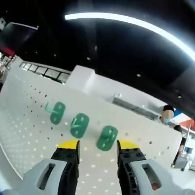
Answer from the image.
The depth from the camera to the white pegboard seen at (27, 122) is 0.16 m.
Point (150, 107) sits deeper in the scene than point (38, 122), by 2.28 m.
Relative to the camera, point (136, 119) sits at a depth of 0.13 m.
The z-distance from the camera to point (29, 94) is 0.18 m.
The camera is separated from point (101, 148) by 0.13 m.
